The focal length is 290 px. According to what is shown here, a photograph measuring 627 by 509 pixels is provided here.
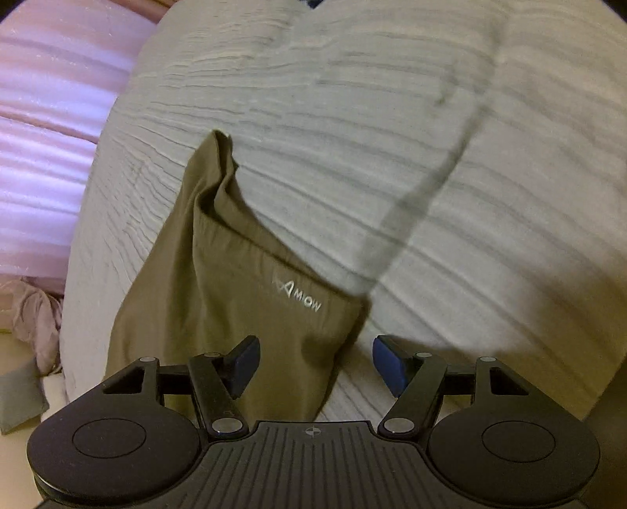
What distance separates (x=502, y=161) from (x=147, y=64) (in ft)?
3.375

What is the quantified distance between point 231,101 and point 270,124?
0.374 feet

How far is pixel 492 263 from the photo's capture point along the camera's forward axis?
0.454 ft

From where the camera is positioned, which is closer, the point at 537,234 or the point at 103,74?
the point at 537,234

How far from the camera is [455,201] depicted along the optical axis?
0.511ft

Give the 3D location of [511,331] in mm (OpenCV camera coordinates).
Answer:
(104, 33, 128)

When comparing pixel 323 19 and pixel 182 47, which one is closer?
pixel 323 19

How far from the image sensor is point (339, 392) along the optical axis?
184 millimetres

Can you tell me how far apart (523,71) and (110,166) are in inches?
36.65

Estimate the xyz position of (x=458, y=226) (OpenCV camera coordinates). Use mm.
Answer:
(82, -25, 152)

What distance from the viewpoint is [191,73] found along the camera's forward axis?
0.434 meters

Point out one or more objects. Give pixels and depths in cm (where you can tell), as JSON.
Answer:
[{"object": "pinkish cloth", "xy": [35, 325]}, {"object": "grey cushion", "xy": [16, 399]}, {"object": "trousers", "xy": [235, 298]}, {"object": "bedcover", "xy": [392, 137], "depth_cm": 18.6}]

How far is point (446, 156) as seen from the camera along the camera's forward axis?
16.2 centimetres

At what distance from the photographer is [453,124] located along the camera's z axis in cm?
16.0

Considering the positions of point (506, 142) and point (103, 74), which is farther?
point (103, 74)

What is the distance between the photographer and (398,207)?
0.574 feet

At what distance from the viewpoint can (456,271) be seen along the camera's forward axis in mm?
150

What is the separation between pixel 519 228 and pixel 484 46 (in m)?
0.149
